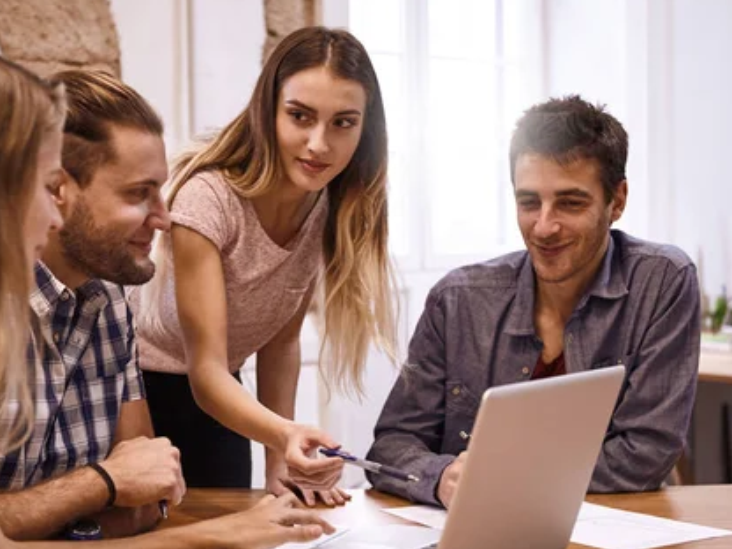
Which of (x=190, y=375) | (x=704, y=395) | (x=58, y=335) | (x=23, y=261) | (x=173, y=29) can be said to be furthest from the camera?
(x=704, y=395)

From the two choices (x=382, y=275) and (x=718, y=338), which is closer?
(x=382, y=275)

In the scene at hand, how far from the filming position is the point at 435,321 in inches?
92.7

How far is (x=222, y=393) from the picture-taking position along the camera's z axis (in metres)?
2.10

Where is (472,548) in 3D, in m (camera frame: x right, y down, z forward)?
(0.11, 0.30, 1.39)

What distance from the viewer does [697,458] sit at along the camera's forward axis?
4763 mm

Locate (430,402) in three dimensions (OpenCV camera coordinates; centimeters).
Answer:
(11, 22, 226)

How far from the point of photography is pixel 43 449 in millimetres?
1785

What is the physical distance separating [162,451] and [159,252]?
70cm

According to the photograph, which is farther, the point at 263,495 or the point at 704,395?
the point at 704,395

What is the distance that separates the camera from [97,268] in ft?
6.20

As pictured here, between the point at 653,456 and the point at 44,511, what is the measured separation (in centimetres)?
96

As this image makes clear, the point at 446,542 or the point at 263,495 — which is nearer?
the point at 446,542

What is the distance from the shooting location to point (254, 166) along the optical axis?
2.30 meters

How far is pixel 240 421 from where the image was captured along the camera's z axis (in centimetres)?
207

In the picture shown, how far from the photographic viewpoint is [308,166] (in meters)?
2.25

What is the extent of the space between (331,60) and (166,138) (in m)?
1.45

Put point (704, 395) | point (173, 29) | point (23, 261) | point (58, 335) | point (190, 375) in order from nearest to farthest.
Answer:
1. point (23, 261)
2. point (58, 335)
3. point (190, 375)
4. point (173, 29)
5. point (704, 395)

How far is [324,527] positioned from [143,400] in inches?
17.5

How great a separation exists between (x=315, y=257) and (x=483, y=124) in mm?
2677

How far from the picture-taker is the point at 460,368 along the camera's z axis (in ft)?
7.59

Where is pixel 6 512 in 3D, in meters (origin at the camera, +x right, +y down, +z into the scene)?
(-0.45, 0.30, 1.61)

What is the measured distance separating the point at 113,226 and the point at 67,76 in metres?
0.25
